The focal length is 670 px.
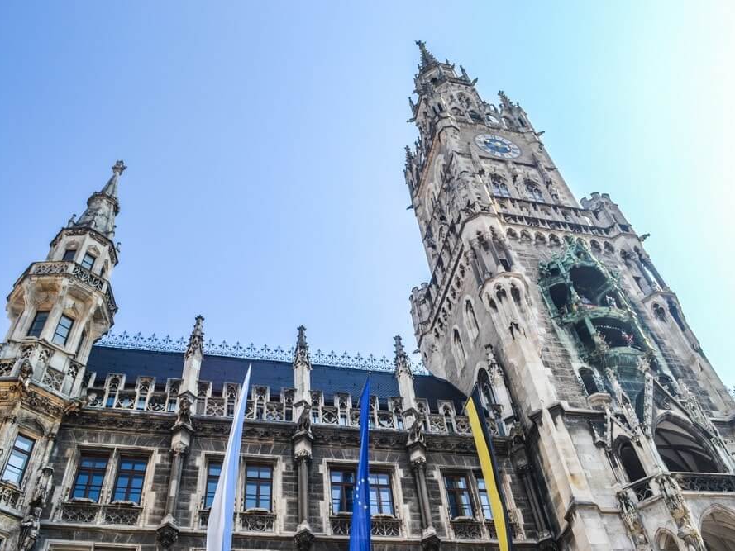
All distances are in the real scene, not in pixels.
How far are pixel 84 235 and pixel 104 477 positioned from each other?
10.8 m

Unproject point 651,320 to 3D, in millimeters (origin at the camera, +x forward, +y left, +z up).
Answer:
(29928, -12702, -2035)

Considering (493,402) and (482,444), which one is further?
(493,402)

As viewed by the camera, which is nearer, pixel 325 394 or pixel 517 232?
pixel 325 394

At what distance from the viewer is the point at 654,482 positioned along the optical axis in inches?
843

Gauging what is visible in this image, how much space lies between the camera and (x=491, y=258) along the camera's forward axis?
30.9 metres

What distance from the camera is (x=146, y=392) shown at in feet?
77.3

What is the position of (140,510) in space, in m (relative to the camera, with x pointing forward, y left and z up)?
(20.04, 6.77, -7.05)

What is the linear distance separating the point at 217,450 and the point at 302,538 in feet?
14.1

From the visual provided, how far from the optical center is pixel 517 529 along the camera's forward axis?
22375mm

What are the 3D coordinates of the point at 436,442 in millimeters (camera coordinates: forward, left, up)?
(24461, -2543, -6105)

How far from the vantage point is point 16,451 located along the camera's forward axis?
1994 centimetres

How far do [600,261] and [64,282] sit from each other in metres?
24.0

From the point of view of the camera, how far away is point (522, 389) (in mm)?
26137

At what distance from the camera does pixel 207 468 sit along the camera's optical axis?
2185 centimetres

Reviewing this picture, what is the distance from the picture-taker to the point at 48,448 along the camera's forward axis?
811 inches

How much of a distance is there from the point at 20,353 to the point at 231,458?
8670 mm

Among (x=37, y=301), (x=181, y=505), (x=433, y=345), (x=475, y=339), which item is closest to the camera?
(x=181, y=505)

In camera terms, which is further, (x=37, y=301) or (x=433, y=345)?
(x=433, y=345)

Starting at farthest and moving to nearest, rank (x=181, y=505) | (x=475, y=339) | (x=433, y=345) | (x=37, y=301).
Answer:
(x=433, y=345) → (x=475, y=339) → (x=37, y=301) → (x=181, y=505)

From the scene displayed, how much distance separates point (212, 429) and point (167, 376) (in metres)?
5.52

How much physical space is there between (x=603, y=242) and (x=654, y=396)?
1118cm

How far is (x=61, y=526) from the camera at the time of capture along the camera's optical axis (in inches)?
749
